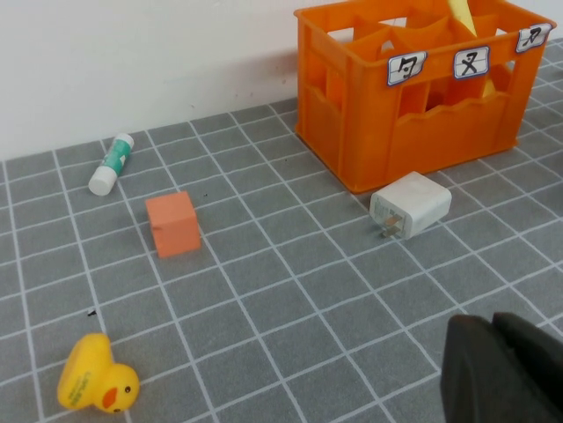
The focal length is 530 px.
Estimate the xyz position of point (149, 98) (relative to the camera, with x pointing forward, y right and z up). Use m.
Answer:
(0.609, -0.146, 0.138)

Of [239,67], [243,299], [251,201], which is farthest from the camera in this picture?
[239,67]

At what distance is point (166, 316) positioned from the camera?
0.42 metres

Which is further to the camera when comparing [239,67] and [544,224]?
[239,67]

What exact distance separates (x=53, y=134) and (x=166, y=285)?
0.855 feet

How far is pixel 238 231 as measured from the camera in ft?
1.62

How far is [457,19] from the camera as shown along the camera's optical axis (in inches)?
20.84

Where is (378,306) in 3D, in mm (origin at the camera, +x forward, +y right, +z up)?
(426, 80, -70)

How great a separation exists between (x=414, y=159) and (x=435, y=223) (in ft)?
0.25

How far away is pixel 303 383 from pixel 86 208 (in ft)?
0.92

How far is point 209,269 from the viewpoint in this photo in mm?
457

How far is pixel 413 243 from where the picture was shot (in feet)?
1.57

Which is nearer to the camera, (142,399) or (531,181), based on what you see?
(142,399)

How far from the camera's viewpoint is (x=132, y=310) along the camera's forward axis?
16.71 inches

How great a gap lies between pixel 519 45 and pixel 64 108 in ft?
1.52

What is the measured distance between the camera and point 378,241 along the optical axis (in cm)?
48.2

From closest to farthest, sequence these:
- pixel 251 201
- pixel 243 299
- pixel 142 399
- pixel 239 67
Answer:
pixel 142 399 < pixel 243 299 < pixel 251 201 < pixel 239 67

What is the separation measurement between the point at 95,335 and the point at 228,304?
10.8 cm

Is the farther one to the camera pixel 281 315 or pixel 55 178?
pixel 55 178

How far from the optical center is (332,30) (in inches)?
22.62

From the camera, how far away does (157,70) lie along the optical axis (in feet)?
1.94

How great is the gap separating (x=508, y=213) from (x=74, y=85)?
460 millimetres

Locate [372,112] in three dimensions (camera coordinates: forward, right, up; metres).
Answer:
(0.482, 0.085, 0.096)
